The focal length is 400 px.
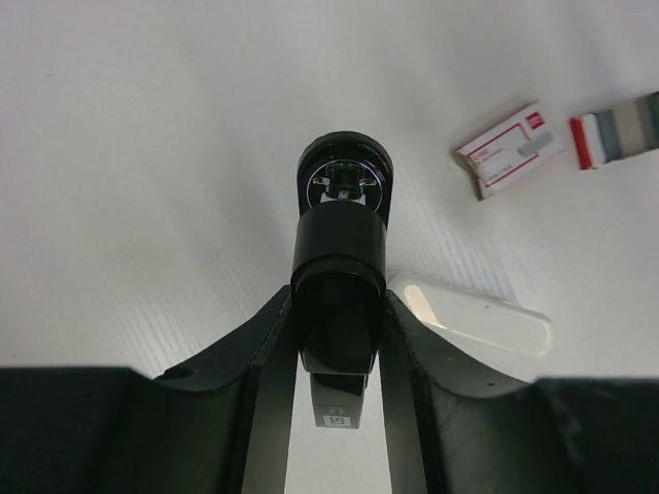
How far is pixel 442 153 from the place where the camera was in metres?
0.277

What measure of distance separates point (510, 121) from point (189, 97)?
0.214m

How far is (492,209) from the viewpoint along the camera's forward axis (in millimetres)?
282

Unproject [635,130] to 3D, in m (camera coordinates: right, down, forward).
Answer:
(0.213, -0.083, 0.281)

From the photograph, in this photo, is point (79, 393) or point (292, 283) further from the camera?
point (292, 283)

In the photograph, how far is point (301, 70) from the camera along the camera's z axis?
10.48 inches

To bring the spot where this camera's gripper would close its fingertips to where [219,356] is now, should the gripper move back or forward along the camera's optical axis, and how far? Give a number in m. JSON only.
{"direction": "back", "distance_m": 0.065}

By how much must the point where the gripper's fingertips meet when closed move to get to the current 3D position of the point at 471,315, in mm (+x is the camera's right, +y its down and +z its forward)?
(81, 22, 93)

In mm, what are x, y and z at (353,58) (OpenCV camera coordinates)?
(13, -127, 268)

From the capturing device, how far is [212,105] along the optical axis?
0.263 metres

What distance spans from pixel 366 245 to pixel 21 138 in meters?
0.259

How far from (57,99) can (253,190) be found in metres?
0.138

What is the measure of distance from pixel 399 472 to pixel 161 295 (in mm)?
221

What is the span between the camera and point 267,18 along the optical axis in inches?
10.33

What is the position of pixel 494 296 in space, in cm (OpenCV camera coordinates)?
(11.4, 3.5, 28.6)

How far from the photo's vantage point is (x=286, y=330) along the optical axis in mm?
114

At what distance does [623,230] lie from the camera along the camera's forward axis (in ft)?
0.952

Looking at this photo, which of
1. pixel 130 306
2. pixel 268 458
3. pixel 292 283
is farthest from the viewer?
pixel 130 306

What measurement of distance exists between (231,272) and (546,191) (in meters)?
0.228

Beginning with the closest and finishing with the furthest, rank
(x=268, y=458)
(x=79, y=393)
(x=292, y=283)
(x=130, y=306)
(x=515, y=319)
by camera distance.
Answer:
(x=79, y=393) < (x=268, y=458) < (x=292, y=283) < (x=515, y=319) < (x=130, y=306)

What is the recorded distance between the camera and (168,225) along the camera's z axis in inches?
10.47

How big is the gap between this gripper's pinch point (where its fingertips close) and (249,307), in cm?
13.9

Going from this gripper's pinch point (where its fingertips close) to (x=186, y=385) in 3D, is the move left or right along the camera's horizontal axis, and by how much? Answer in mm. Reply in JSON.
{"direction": "left", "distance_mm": 25}

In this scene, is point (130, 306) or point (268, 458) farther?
point (130, 306)

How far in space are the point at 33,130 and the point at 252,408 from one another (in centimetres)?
27.7

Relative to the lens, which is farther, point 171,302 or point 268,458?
point 171,302

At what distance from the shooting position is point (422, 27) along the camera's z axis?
0.887ft
